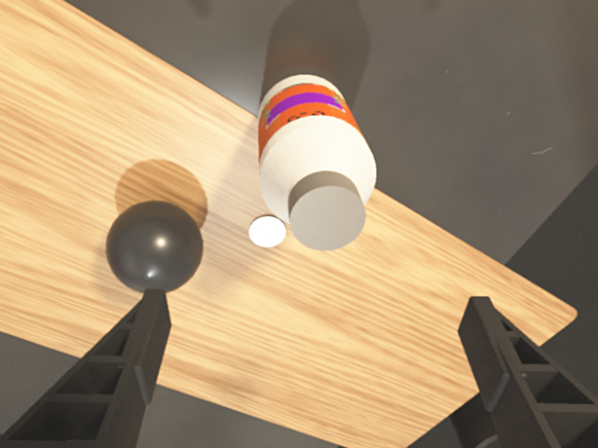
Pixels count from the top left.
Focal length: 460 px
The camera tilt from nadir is 33°.
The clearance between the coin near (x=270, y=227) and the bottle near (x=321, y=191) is 4 centimetres.
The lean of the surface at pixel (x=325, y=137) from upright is 32°.
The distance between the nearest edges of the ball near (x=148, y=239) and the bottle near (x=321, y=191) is 6 centimetres.
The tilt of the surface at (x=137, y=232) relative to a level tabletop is 53°.
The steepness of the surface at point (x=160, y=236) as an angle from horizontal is 51°.
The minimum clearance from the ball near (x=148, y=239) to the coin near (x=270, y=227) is 3 centimetres.
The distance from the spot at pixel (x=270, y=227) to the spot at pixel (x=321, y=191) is 14 centimetres.
